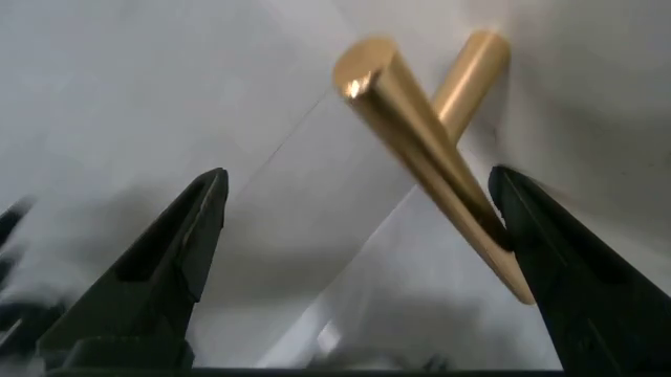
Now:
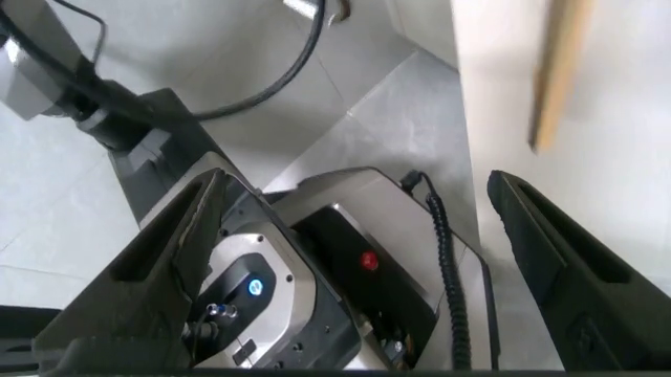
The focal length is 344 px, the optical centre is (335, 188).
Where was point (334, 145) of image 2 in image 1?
[354, 284]
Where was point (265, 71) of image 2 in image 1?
[262, 236]
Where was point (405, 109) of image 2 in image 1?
[426, 246]
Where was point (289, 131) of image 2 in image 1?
[300, 279]
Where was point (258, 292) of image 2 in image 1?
out of view
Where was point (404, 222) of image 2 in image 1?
out of view
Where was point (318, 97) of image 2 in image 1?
[326, 245]
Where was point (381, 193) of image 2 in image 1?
out of view
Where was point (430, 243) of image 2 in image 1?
out of view
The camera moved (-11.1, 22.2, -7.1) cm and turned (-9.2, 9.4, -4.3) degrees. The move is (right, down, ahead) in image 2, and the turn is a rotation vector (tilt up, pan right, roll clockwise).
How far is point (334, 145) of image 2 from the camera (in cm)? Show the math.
In image 1: (354, 284)
Lens distortion: small
Corrected for the turn = (354, 284) rotated by (9.2, -9.4, 4.3) degrees = (293, 226)
Shift in y = 226 − 145 = 81 px
Pixels from centre = 226 − 188 = 38 px
Depth = (focal length × move down − pixels from centre × move ahead) ÷ shift = (344 × 22.2 − 38 × (-7.1)) ÷ 81 = (7636.8 − (-269.8)) ÷ 81 = 7906.6 ÷ 81 = 97.6 cm
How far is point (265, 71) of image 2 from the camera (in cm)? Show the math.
In image 1: (262, 236)
Lens distortion: small
Corrected for the turn = (262, 236) rotated by (9.2, -9.4, 4.3) degrees = (200, 173)
Shift in y = 173 − 71 = 102 px
Pixels from centre = 173 − 188 = -15 px
Depth = (focal length × move down − pixels from centre × move ahead) ÷ shift = (344 × 22.2 − (-15) × (-7.1)) ÷ 102 = (7636.8 − 106.5) ÷ 102 = 7530.3 ÷ 102 = 73.8 cm
